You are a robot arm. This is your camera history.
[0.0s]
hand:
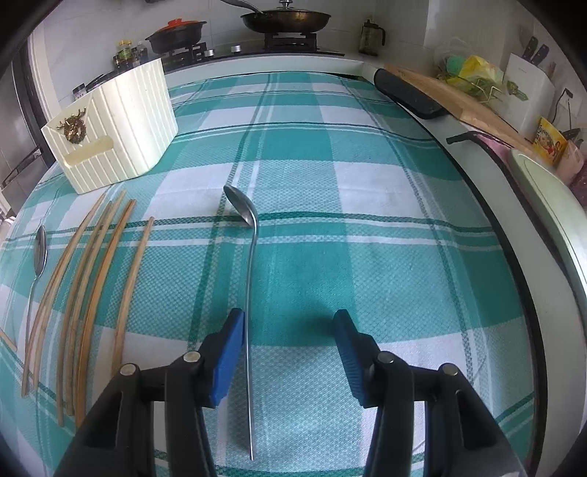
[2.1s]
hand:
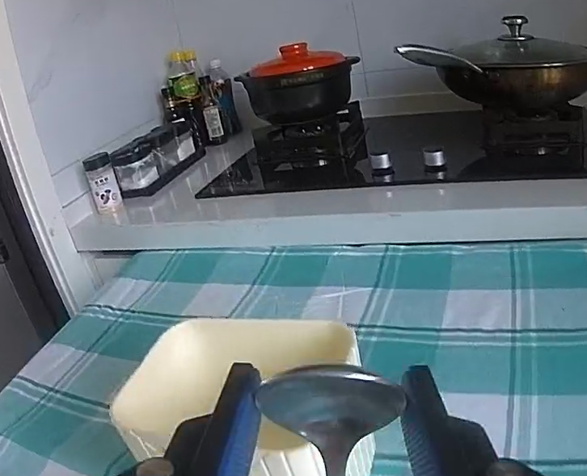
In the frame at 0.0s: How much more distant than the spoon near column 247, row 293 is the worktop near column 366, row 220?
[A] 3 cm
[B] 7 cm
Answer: [A] 3 cm
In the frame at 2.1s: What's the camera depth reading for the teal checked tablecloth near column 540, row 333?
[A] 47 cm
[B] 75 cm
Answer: [A] 47 cm
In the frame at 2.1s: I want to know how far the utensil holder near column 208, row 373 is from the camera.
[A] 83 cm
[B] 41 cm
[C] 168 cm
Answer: [B] 41 cm
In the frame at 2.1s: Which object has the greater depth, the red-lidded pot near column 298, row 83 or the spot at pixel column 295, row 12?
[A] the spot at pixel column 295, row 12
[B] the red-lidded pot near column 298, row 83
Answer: [A] the spot at pixel column 295, row 12
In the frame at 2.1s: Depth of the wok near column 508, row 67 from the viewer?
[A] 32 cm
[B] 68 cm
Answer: [B] 68 cm
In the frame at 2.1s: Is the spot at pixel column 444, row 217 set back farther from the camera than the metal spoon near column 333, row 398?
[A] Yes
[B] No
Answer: [A] Yes
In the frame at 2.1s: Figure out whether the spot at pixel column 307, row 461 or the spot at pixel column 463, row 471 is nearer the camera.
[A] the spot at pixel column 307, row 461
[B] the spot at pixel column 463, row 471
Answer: [B] the spot at pixel column 463, row 471
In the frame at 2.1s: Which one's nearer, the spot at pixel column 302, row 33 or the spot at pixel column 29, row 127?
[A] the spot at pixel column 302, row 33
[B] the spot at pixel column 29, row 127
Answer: [B] the spot at pixel column 29, row 127
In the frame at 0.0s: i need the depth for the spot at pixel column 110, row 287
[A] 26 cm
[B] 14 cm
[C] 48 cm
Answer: [B] 14 cm
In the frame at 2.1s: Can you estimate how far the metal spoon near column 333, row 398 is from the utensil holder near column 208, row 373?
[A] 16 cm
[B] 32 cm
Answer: [B] 32 cm
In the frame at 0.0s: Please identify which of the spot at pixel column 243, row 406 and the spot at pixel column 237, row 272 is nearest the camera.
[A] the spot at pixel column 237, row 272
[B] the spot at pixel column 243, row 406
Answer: [B] the spot at pixel column 243, row 406
